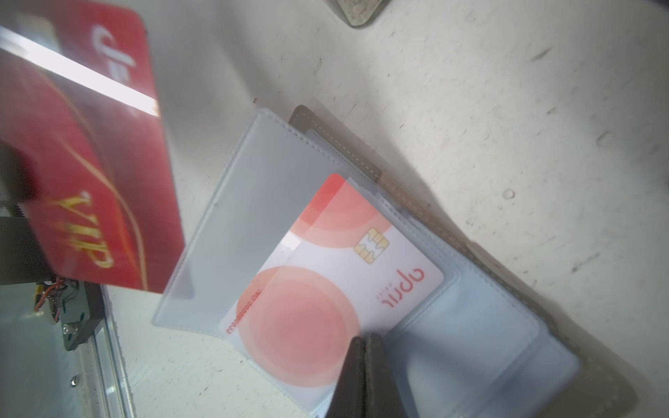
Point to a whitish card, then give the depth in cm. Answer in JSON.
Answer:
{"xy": [326, 282], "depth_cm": 9.5}

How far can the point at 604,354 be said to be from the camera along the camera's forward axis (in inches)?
2.68

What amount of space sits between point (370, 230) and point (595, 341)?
0.07 meters

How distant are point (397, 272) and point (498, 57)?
0.08m

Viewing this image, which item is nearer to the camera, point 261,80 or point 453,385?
point 453,385

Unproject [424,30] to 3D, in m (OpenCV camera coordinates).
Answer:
(0.029, -0.074, 0.098)

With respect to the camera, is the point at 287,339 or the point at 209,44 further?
the point at 209,44

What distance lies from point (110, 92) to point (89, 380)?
1.000ft

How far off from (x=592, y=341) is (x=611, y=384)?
11 millimetres

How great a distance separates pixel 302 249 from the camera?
0.09 metres

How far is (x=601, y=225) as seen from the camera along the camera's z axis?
7.0cm

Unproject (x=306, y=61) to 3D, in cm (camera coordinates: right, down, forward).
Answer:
(-2.7, -8.0, 12.6)

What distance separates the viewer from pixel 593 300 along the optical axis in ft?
0.23

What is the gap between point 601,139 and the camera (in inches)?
2.81

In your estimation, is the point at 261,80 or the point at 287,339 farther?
the point at 261,80

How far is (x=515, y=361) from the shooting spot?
7.4 centimetres

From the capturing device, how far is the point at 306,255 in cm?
9.4

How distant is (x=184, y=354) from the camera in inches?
6.39
